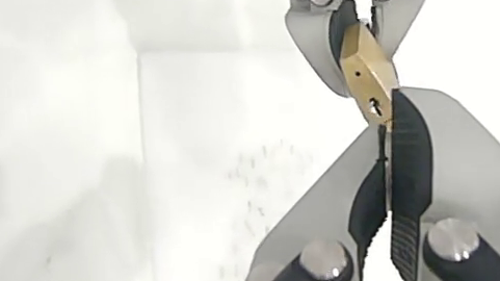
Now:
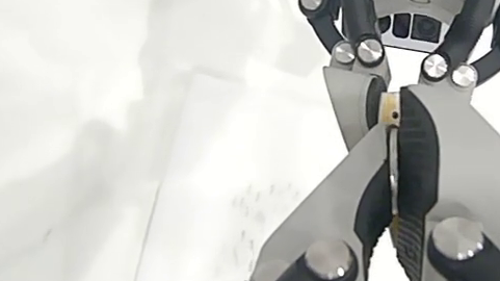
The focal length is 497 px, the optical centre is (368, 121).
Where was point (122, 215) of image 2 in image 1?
[123, 220]
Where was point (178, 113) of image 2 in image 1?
[145, 100]
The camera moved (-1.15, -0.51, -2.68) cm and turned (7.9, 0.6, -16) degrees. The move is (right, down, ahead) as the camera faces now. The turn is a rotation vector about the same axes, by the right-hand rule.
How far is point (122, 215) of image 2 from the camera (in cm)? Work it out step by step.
Same point in image 1: (123, 220)
Lens distortion: too large to triangulate
Depth ≈ 32.7 cm
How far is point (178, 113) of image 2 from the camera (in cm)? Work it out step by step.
Same point in image 1: (145, 100)
Lens distortion: small
With the camera's turn undone = (145, 100) rotated by (-7.9, -0.6, 16) degrees = (145, 106)
Parallax in x = 145 - 178 = -33 px
Pixels from centre = 145 - 368 = -223 px
Depth = (focal length * move right - pixels from centre * move ahead) / parallax = (497 * (-1.15) - (-223) * (-2.68)) / (-33) = (-571.55 - 597.64) / (-33) = -1169.19 / (-33) = 35.4 cm
